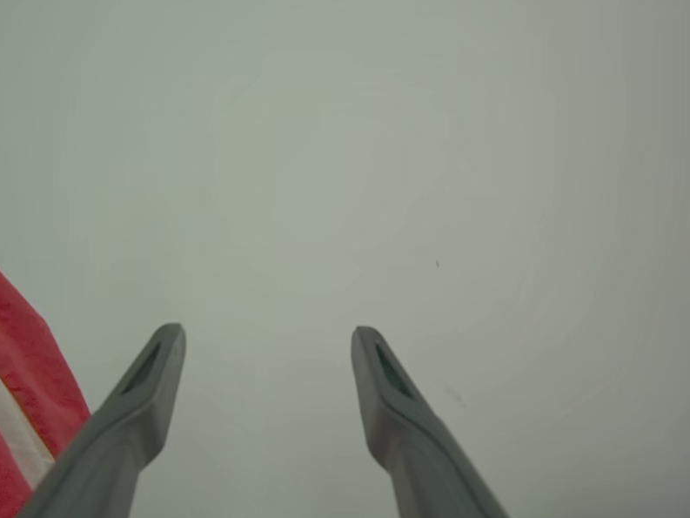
Operator: Compute the depth of the spot at pixel (280, 6) in camera coordinates. (in mm)
Robot: 538 mm.
Operator: Using depth, how far is the spot at pixel (239, 204) from the spot at pixel (287, 59)? (in mm)
Robot: 184 mm.
Operator: The spot at pixel (55, 194) from the spot at pixel (216, 380), distance? (in mm)
Robot: 367 mm.
Operator: i need the depth for the spot at pixel (216, 380)
(in mm)
Robot: 580 mm.
Operator: I'm checking: the spot at pixel (344, 233) further than 400 mm from the camera?
Robot: Yes.
Operator: How far from the camera would you say the spot at pixel (239, 204) is? (in mm)
Robot: 561 mm.
Operator: At what distance from the camera does the spot at pixel (287, 59) appear? (in mm)
Robot: 543 mm.
